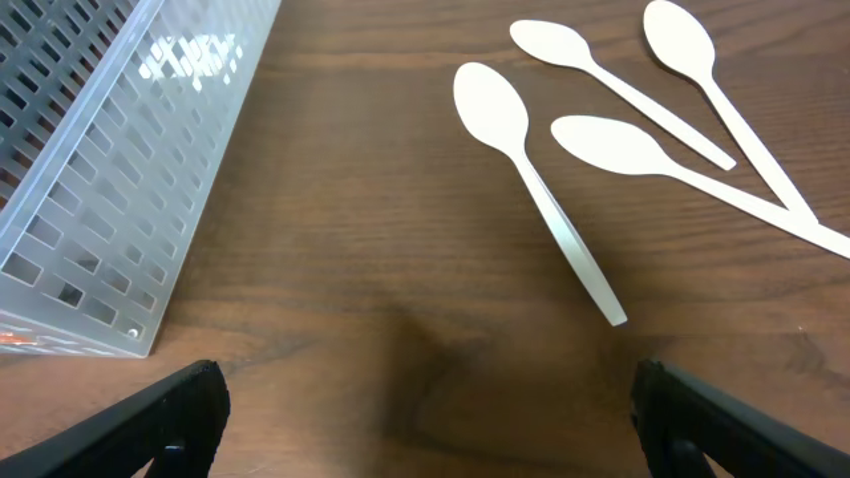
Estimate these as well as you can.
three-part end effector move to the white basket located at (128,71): left: 12.2 centimetres / up: 6.0 centimetres / forward: 11.6 centimetres
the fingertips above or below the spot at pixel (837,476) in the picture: above
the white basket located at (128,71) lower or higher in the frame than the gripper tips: higher
